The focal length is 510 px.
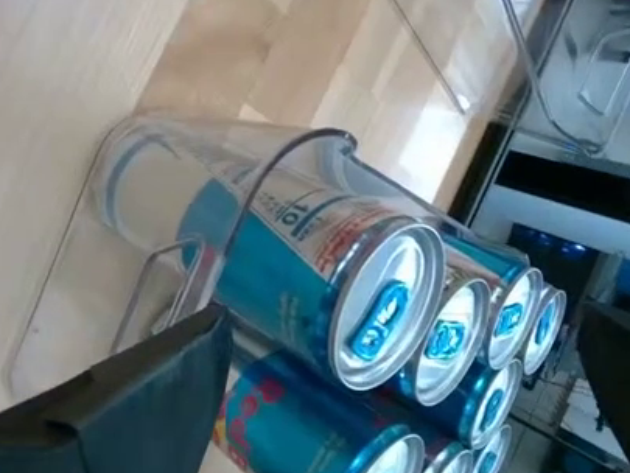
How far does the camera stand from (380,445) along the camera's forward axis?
17.9 cm

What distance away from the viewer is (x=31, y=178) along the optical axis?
0.201 m

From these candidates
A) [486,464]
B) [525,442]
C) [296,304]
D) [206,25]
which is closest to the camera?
[296,304]

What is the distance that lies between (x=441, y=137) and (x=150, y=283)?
0.830 ft

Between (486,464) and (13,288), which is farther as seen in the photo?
(486,464)

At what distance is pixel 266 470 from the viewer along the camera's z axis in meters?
0.191

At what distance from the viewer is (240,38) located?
0.244 metres

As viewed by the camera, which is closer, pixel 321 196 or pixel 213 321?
pixel 213 321

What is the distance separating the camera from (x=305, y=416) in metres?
0.193

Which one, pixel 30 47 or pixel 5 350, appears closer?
pixel 30 47

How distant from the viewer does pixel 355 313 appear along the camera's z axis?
13.7 cm

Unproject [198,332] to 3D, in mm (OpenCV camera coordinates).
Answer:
(-21, 17, 92)

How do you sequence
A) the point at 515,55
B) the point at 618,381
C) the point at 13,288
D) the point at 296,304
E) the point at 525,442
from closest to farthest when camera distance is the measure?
the point at 618,381, the point at 296,304, the point at 13,288, the point at 515,55, the point at 525,442

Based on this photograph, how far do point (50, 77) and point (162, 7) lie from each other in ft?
0.175

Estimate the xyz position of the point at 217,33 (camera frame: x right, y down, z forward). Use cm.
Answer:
(-4.4, -9.2, 23.5)

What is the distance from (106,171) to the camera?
208mm

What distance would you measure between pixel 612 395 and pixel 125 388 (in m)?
0.087

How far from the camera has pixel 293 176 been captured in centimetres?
16.6

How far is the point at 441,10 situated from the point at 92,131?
249mm

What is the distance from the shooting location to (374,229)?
5.35 inches

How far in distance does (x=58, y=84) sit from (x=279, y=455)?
16.1 centimetres

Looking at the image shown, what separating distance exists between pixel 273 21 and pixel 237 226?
142mm

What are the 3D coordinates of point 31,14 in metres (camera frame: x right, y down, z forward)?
(-0.098, -0.077, 0.185)
